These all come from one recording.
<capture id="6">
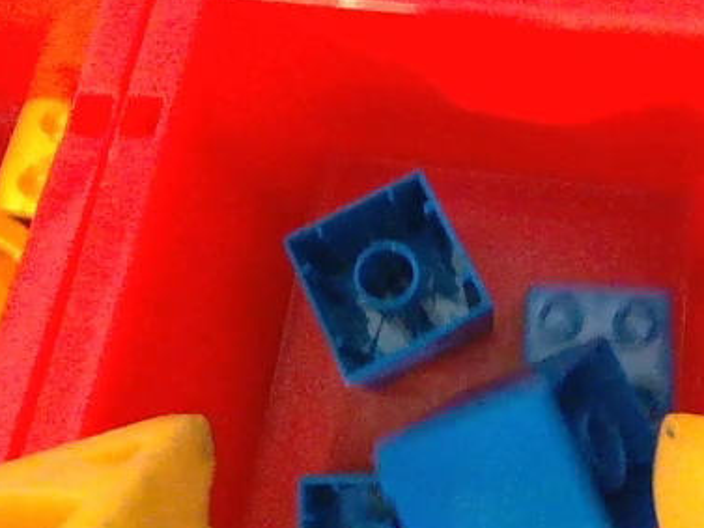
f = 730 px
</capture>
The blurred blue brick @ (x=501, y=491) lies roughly 3.5 centimetres from the fingertips.
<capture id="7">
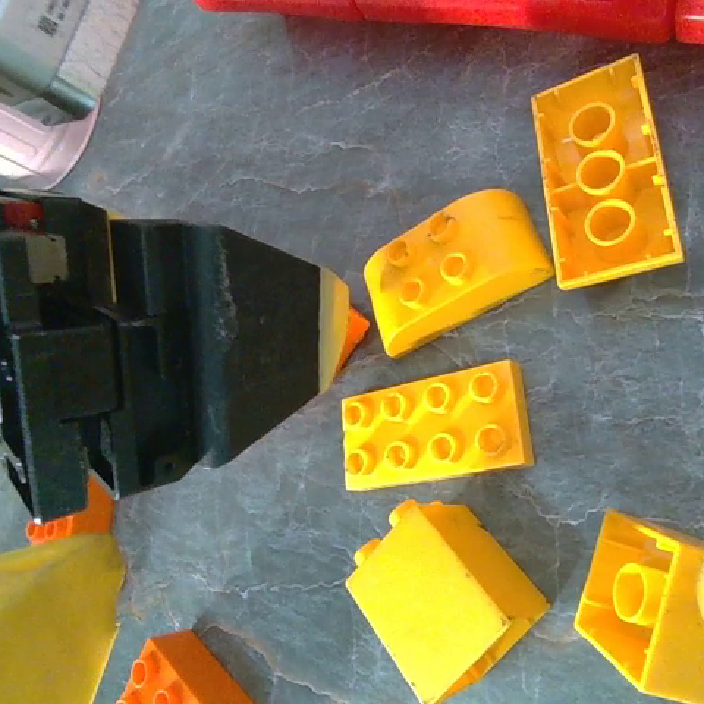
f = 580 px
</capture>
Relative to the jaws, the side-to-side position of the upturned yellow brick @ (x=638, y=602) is 5.3 centimetres right.
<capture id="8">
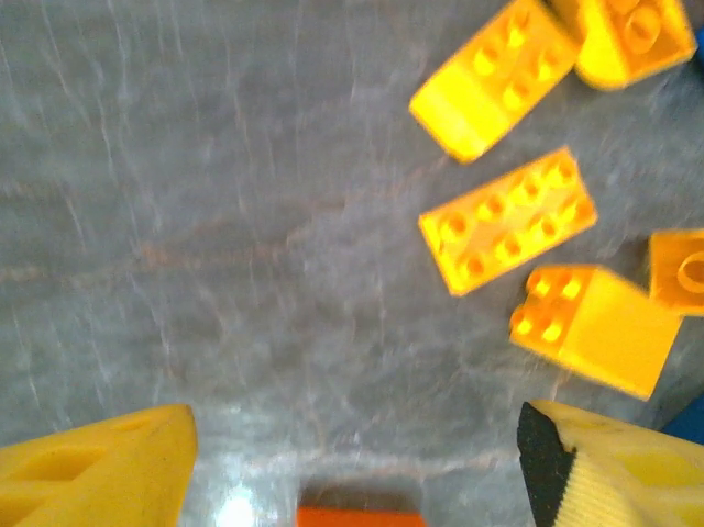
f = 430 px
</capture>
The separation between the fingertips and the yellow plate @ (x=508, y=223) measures 10.2 centimetres.
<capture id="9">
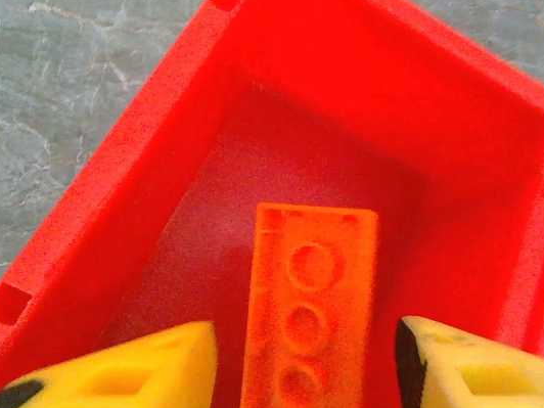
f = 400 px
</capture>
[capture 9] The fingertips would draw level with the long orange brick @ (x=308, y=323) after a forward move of 1.0 centimetres.
